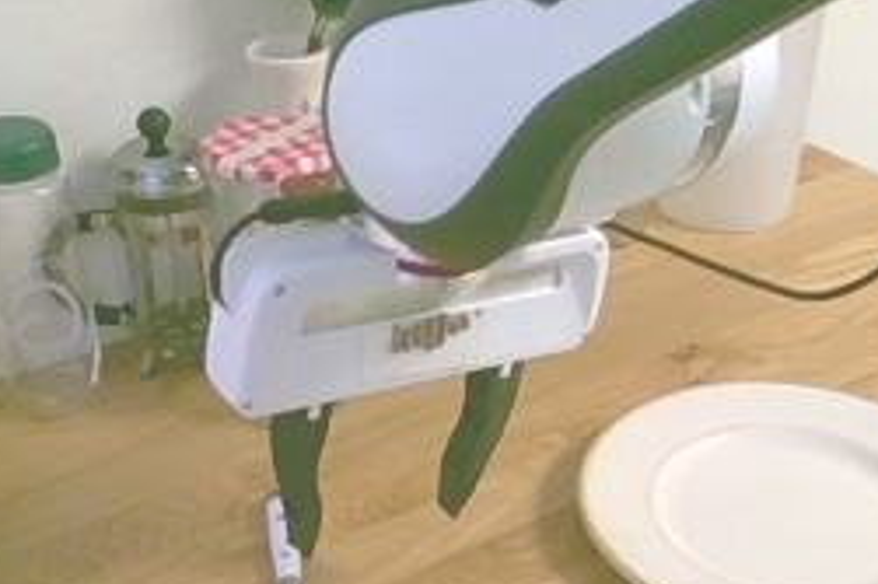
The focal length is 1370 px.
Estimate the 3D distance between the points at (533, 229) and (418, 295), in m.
0.179
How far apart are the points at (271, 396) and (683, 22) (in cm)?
28.6
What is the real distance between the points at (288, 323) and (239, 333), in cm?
2.2
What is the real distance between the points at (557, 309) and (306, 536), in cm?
16.7
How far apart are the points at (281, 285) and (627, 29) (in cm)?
22.9
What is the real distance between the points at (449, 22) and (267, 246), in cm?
18.4
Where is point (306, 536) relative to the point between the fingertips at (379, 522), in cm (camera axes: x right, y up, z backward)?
-3.6, -0.6, 3.5
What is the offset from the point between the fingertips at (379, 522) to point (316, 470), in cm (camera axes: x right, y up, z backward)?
-2.8, 2.6, 6.1
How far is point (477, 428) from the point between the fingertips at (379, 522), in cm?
7.3
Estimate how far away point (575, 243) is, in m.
0.634
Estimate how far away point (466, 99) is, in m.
0.412
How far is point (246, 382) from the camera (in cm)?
59.4
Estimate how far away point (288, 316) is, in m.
0.585
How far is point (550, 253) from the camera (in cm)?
62.8
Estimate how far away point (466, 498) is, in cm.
72.5
